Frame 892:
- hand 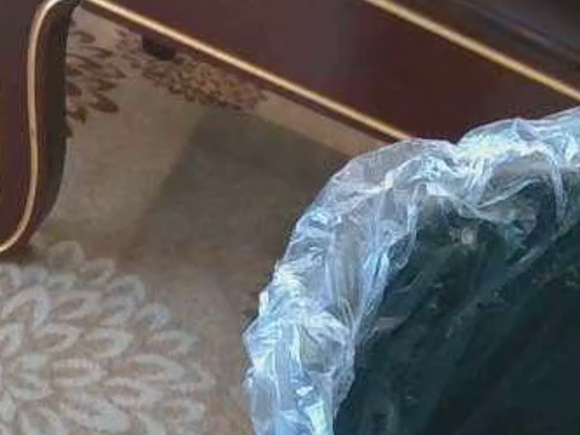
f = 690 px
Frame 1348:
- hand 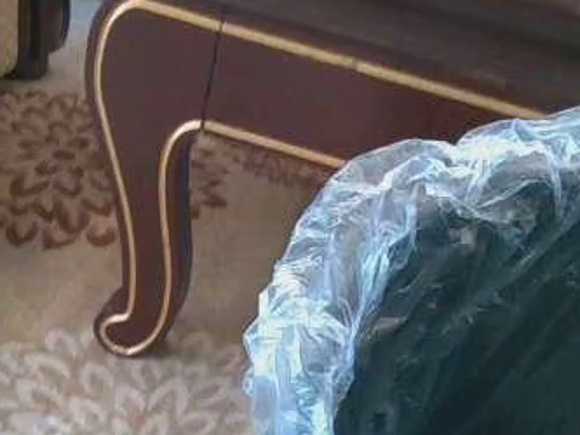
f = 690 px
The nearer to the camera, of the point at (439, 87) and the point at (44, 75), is the point at (439, 87).
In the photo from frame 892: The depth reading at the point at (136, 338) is 73.0 centimeters.
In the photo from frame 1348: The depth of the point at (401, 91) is 61.1 centimeters.
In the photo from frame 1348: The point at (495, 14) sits 55.4 centimeters from the camera.
